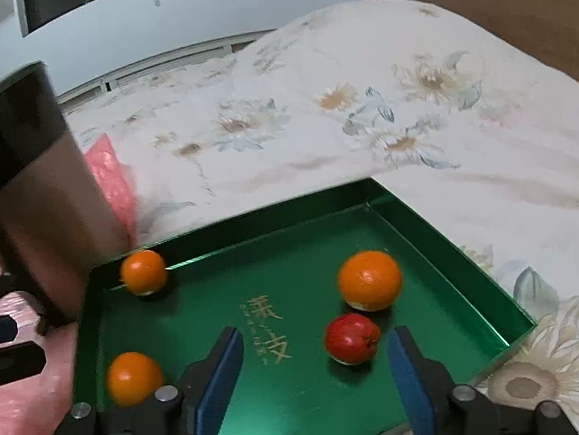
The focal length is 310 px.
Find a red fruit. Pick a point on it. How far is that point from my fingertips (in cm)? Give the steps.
Where the fingertips would meet: pixel (317, 336), depth ≈ 12.9 cm
Red fruit: pixel (350, 337), depth ≈ 17.5 cm
Forward = object depth - fingertip depth = 17.5 - 12.9 = 4.6 cm
Right of the fingertips ≈ 1.9 cm
Down from the fingertips ≈ 1.4 cm
Straight-line distance = sqrt(forward^2 + right^2 + down^2) = sqrt(4.6^2 + 1.9^2 + 1.4^2) = 5.2 cm
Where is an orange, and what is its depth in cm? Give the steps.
Pixel: (370, 278)
Edges: (337, 281), (401, 281)
Span in the image = 401 - 337 = 64 px
Physical span ≈ 4.4 cm
Depth = focal length * physical span / span in the image = 310 * 4.4 / 64 = 21.3 cm
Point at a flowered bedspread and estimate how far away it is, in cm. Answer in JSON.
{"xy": [572, 191], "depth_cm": 27.7}
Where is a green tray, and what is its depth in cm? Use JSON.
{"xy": [260, 271], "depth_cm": 26.2}
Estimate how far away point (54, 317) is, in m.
0.22
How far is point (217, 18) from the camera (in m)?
1.41
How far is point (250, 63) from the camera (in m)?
0.83
